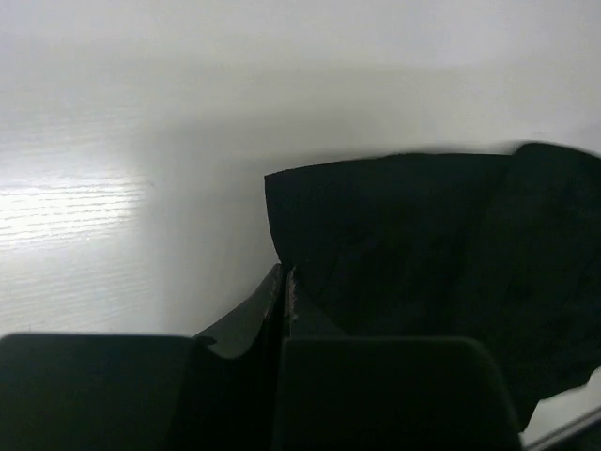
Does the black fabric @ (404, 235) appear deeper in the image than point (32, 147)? yes
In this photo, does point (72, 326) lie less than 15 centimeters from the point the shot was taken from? no
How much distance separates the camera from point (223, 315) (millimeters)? ~321 millimeters
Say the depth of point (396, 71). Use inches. ~14.1 inches
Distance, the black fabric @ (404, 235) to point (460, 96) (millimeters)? ~164 millimeters
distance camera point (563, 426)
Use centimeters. ~51.8 centimeters
